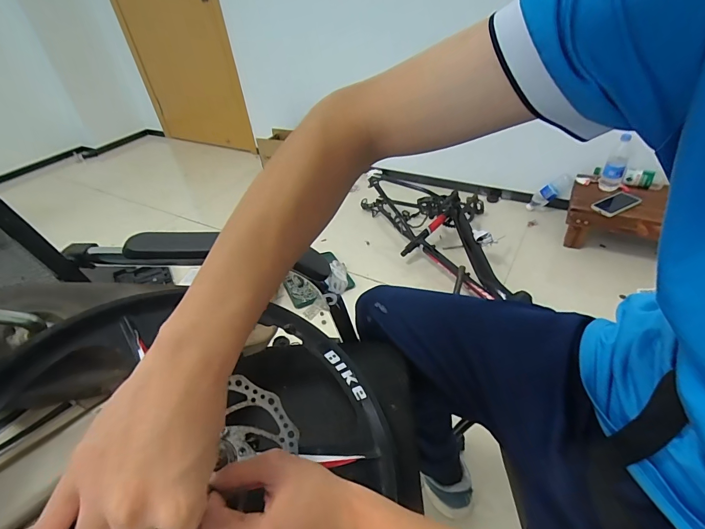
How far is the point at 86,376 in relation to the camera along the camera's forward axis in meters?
0.367

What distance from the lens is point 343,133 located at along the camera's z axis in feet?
0.903

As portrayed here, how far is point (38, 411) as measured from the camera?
0.353 metres

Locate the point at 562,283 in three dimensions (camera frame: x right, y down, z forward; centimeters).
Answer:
(77.8, 6.9, 133.6)

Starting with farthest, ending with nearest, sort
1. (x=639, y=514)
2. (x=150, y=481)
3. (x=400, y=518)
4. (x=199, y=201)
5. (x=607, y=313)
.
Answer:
(x=199, y=201)
(x=607, y=313)
(x=639, y=514)
(x=400, y=518)
(x=150, y=481)

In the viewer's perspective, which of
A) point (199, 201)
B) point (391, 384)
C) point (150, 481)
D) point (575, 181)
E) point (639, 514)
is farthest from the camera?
point (199, 201)

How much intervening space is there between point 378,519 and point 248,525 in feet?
0.301

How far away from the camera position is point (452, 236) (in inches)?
60.50

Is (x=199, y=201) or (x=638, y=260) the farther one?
(x=199, y=201)

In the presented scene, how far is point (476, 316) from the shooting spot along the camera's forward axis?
0.545 meters

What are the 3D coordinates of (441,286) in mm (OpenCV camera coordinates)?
(411, 103, 1667)

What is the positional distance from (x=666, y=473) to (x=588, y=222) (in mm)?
1198

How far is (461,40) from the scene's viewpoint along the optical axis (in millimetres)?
262

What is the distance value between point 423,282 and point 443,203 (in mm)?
387

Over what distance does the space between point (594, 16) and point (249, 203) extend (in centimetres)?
24.1

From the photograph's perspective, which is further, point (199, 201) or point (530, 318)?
point (199, 201)

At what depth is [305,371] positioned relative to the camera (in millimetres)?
538

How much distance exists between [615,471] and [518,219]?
1412 mm

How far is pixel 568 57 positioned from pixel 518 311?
15.12 inches

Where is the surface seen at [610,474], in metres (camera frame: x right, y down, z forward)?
(0.264, 0.214, 0.369)

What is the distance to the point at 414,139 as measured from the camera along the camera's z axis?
27.8cm

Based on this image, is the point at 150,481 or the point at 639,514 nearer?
the point at 150,481

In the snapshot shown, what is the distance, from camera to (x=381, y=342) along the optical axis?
22.81 inches
